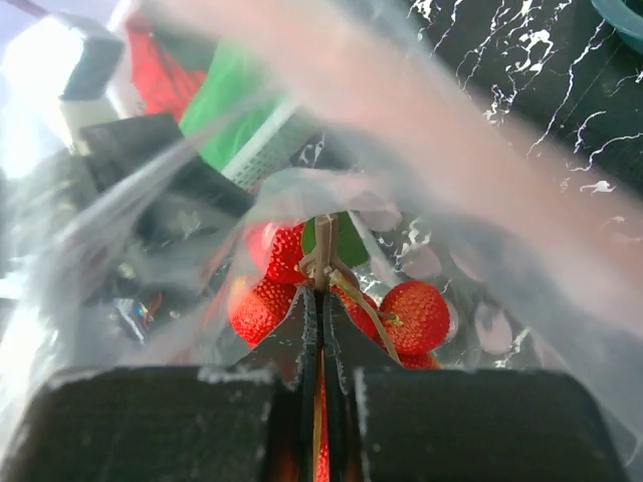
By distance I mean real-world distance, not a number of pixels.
### Can you estimate how far the spot at (578, 251) is from the spot at (611, 416)? Reply in plain English.
It comes to 0.128 metres.

### Can you estimate how far the spot at (502, 188) is from the spot at (389, 437)? Reply in plain English.
It comes to 0.367 metres.

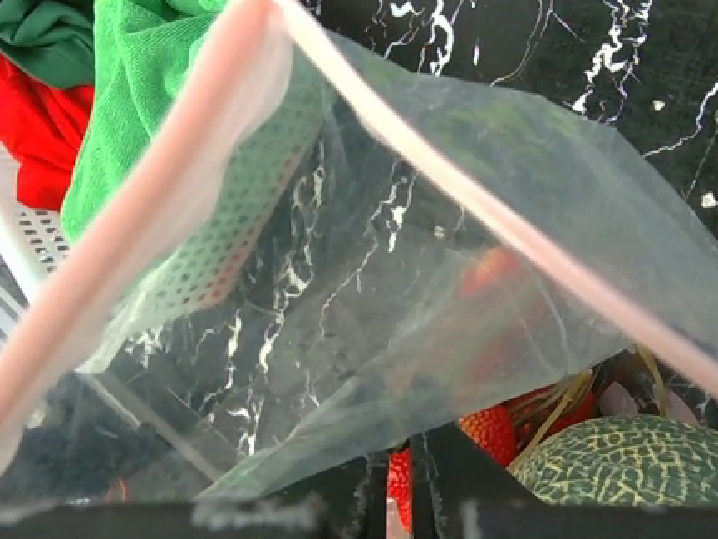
### Can you estimate how far the spot at (660, 192) is from the spot at (451, 441)? Reply in plain English.
It comes to 0.226 metres.

### Can you estimate how far the spot at (408, 173) is from the spot at (474, 248)? Reply in plain English.
It comes to 0.061 metres.

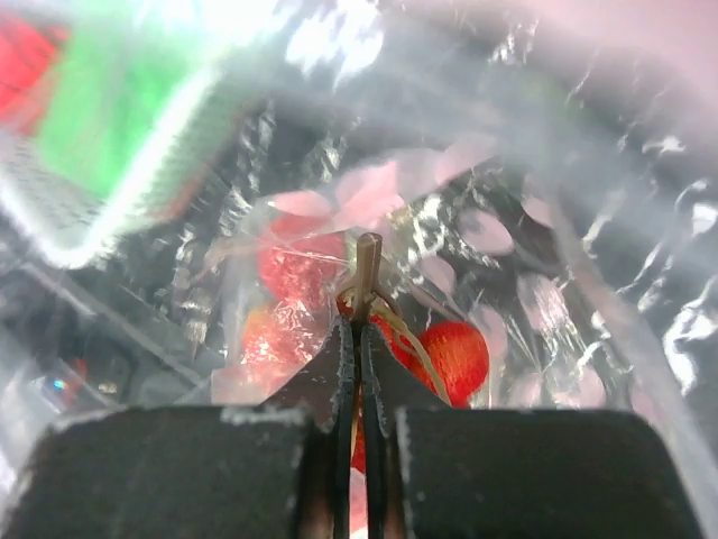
### Can you estimate how far the spot at (633, 313) is from the spot at (610, 272)? Reply in plain English.
It comes to 0.028 metres.

### Can you estimate how far the spot at (135, 355) is from the spot at (615, 197)? Reply in plain English.
It comes to 0.421 metres.

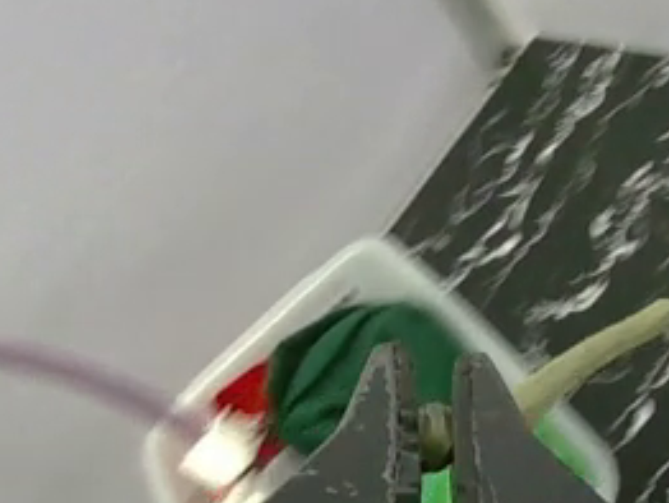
### Can you estimate how far the spot at (31, 317) is from the spot at (282, 103)? Reply in plain English.
It comes to 0.292 metres.

### Can you estimate how far the spot at (376, 202) is from the spot at (598, 279)? Reply in plain English.
It comes to 0.285 metres.

